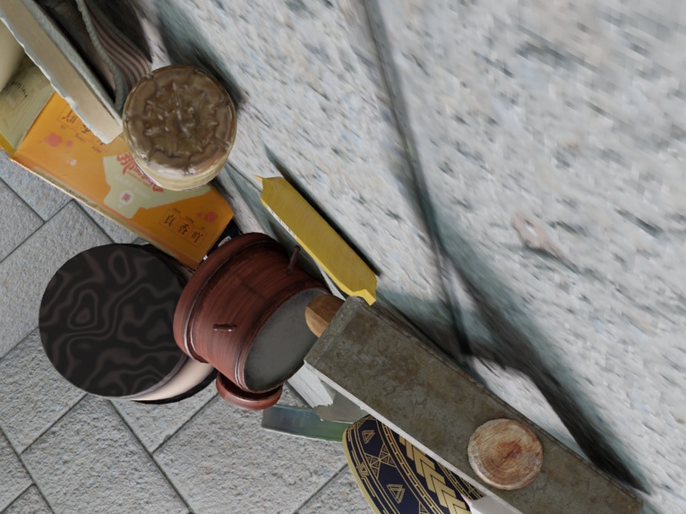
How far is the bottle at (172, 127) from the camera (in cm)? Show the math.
Edges: (178, 65), (178, 191)
Actual span ~ 7.6 cm
Span in pixels = 191 - 65 = 126 px
Focal length ~ 820 px
Depth = focal length * actual span / span in pixels = 820 * 7.6 / 126 = 49.5 cm
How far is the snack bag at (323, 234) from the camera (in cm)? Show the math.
Edges: (259, 176), (373, 303)
Actual span ~ 9.7 cm
Span in pixels = sqrt((373 - 259)**2 + (303 - 176)**2) = 171 px
Depth = focal length * actual span / span in pixels = 820 * 9.7 / 171 = 46.5 cm
